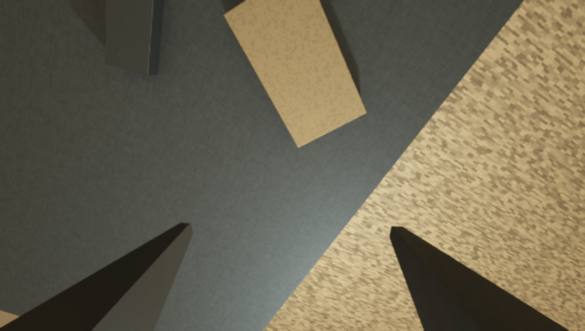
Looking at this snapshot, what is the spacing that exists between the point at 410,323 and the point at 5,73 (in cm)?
193.6

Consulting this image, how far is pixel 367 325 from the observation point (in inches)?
60.94

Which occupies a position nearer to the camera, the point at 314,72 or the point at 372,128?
the point at 314,72

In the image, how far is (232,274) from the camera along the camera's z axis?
451 mm

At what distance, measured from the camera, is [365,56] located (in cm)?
31.3

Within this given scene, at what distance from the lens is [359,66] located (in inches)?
12.50

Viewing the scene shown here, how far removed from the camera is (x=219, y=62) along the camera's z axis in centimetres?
31.3

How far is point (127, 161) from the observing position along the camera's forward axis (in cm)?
36.3

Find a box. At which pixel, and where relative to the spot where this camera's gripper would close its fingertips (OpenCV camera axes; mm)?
(297,64), offset (6, -138, 200)

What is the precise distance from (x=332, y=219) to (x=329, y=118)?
17.1 cm

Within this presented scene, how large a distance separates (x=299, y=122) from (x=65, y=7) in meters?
0.294

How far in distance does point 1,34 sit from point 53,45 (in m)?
0.057

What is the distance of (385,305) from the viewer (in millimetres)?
1479

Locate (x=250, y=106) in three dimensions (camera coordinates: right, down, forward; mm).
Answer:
(-55, -77, 335)

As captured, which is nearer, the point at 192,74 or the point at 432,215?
the point at 192,74

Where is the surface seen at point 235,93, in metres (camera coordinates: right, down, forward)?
(-0.073, -0.092, 0.328)

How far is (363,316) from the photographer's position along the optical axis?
1513 millimetres

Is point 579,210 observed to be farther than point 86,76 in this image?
Yes
